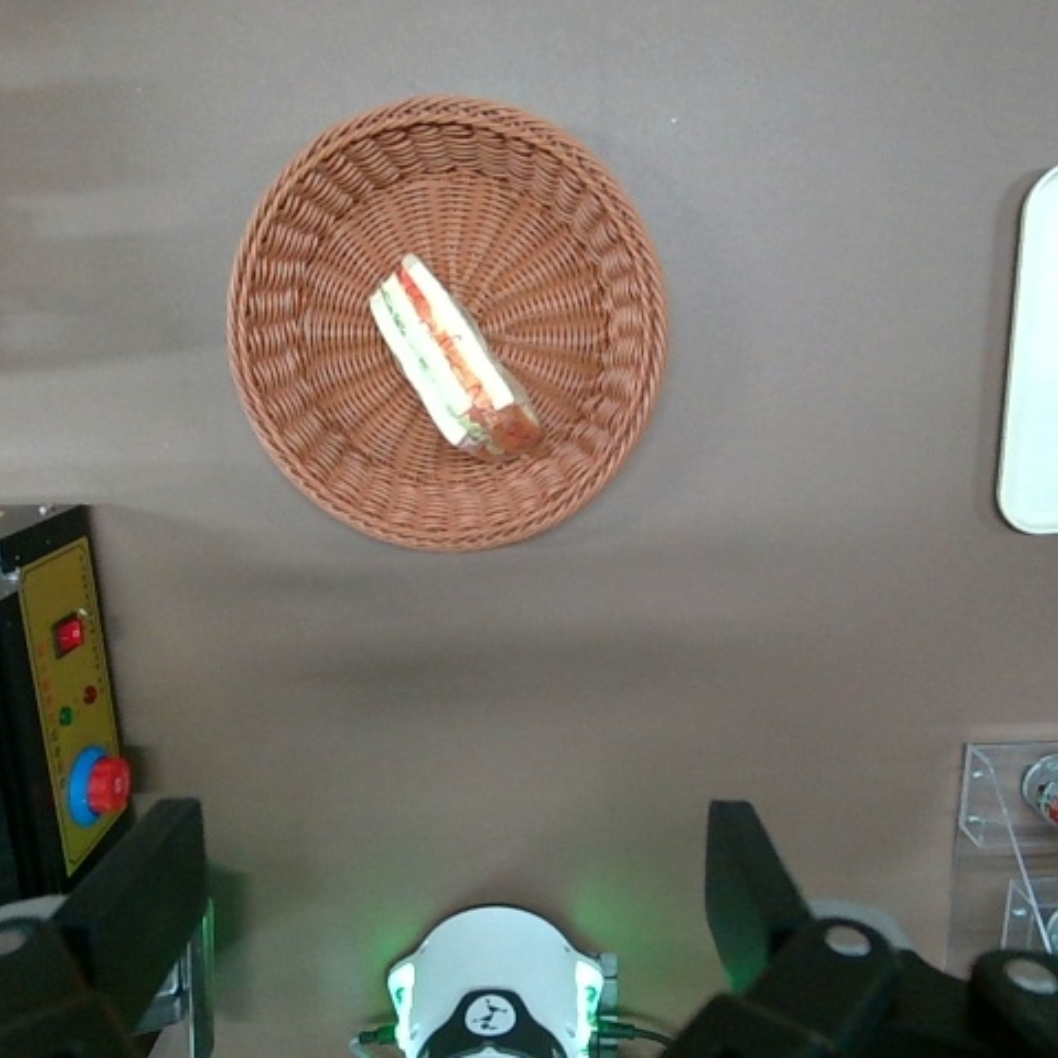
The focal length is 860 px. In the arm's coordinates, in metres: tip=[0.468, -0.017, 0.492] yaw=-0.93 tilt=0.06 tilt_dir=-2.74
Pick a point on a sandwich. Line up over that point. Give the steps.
Sandwich: pixel (450, 360)
Going straight down, the gripper lands at: (514, 467)
Error right in the picture ≈ -0.037 m
Error up in the picture ≈ 0.079 m
Picture right, in the arm's axes = (cos(yaw), sin(yaw)) = (cos(-0.93), sin(-0.93)) = (0.598, -0.802)
Picture up, in the arm's axes = (-sin(yaw), cos(yaw)) = (0.802, 0.598)
Move = error right * picture right + error up * picture up = -0.037 * (0.598, -0.802) + 0.079 * (0.802, 0.598) = (0.041, 0.077) m
Target = tip + move = (0.468, -0.017) + (0.041, 0.077) = (0.509, 0.060) m
Length of the move = sqrt(0.041^2 + 0.077^2) = 0.087 m
Lined up to begin with (within 0.02 m)? 0.087 >= 0.02, so no
